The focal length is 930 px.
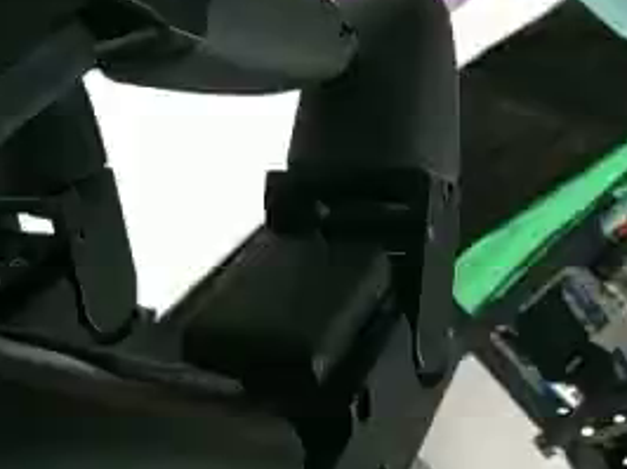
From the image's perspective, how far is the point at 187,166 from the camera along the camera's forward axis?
443mm

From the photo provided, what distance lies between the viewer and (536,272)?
1439 millimetres

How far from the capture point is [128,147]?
38.2cm

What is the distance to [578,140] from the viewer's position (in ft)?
3.28

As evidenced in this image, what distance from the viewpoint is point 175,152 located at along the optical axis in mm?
421

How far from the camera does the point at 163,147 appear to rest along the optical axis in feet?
1.34

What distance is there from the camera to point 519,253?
1.08 m

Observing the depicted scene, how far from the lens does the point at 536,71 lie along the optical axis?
3.339 feet

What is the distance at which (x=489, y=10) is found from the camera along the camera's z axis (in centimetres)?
59.7
